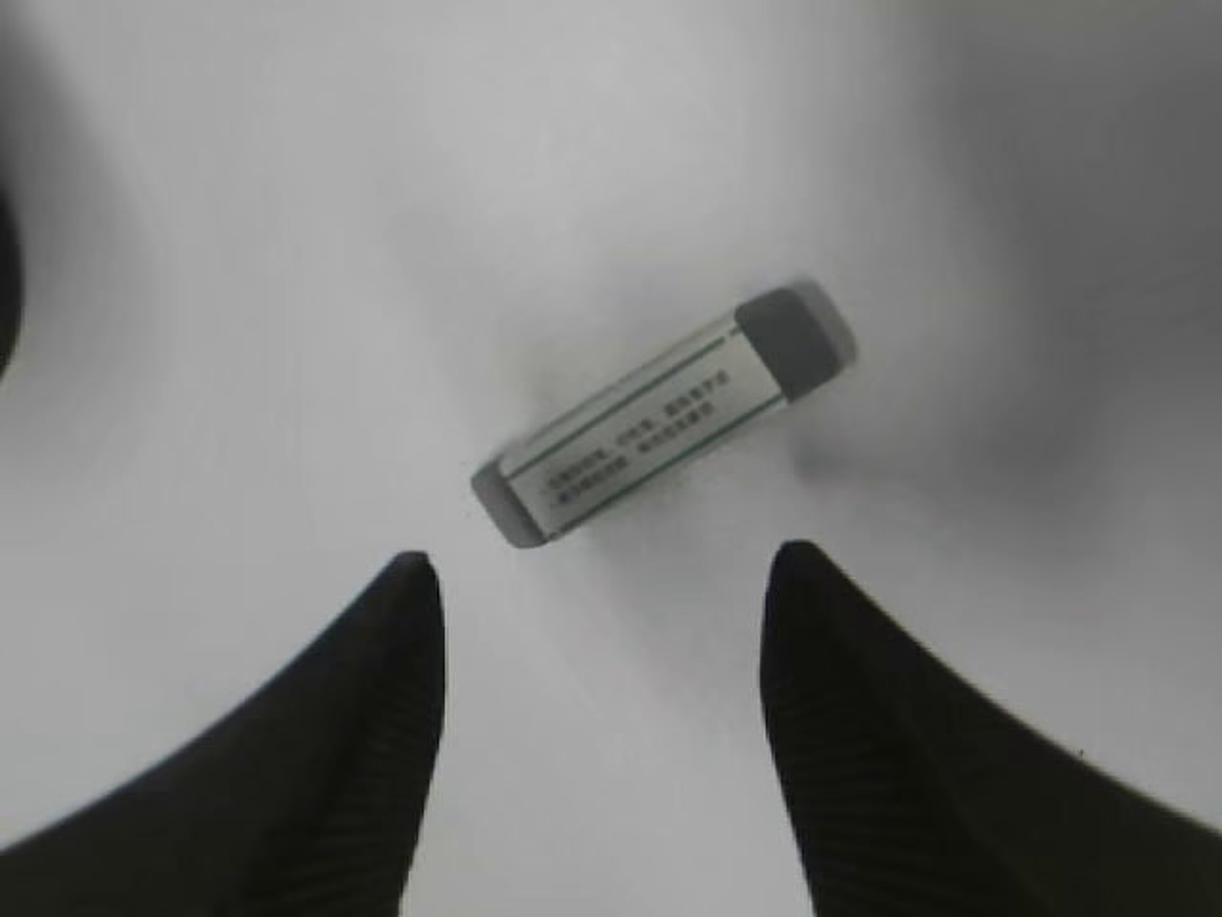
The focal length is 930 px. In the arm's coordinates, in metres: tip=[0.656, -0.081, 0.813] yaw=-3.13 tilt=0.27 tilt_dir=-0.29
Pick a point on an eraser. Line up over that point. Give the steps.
Eraser: at (665, 415)
Spot straight below the gripper: (663, 494)
Error right in the image ≈ 0.002 m
Error up in the image ≈ 0.017 m
Image right, in the arm's axes = (cos(yaw), sin(yaw)) = (cos(-3.13), sin(-3.13)) = (-1.000, -0.012)
Image up, in the arm's axes = (-sin(yaw), cos(yaw)) = (0.012, -1.000)
Move = error right * image right + error up * image up = 0.002 * (-1.000, -0.012) + 0.017 * (0.012, -1.000) = (-0.002, -0.017) m
New position = tip + move = (0.656, -0.081) + (-0.002, -0.017) = (0.654, -0.098) m
Distance to move = sqrt((-0.002)^2 + (-0.017)^2) = 0.017 m
Lined up to begin with (within 0.02 m)? 0.017 < 0.02, so yes
